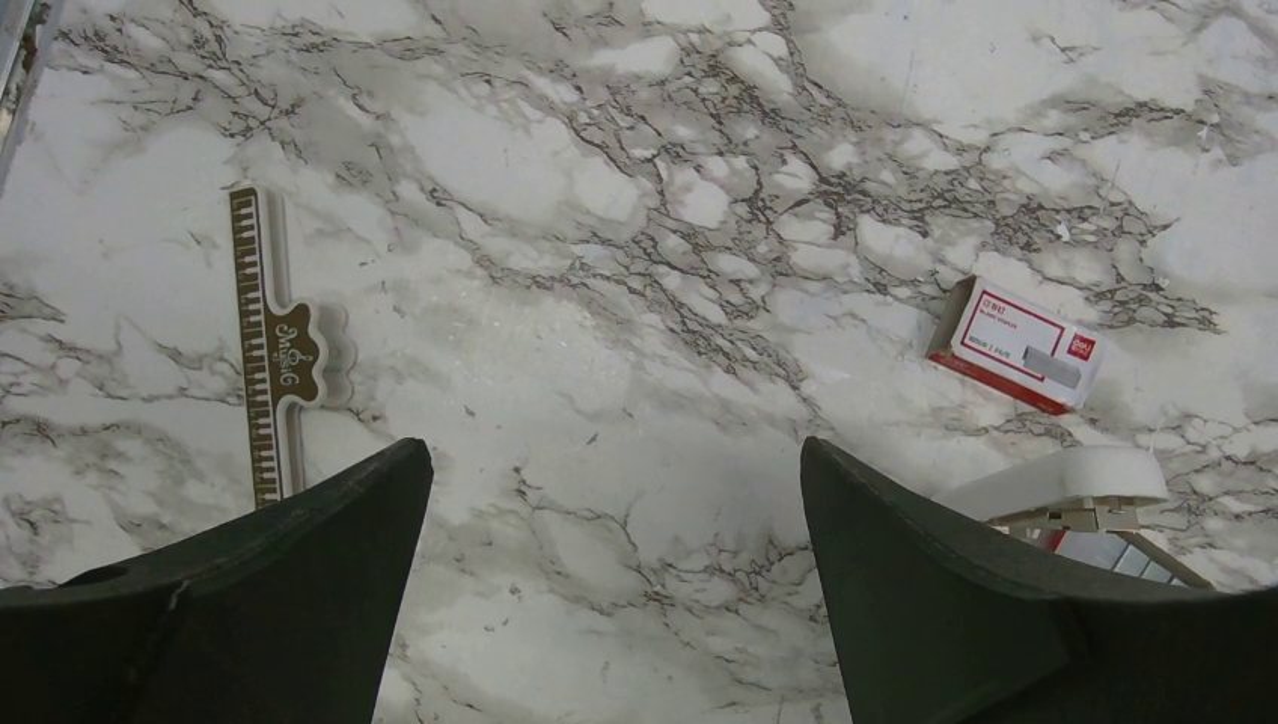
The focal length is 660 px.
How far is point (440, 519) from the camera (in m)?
0.287
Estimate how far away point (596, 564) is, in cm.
29.1
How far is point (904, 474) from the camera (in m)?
0.299
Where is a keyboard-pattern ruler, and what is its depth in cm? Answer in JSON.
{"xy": [294, 347], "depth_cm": 26.7}
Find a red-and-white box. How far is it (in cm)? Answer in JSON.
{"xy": [1004, 343], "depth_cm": 28.7}
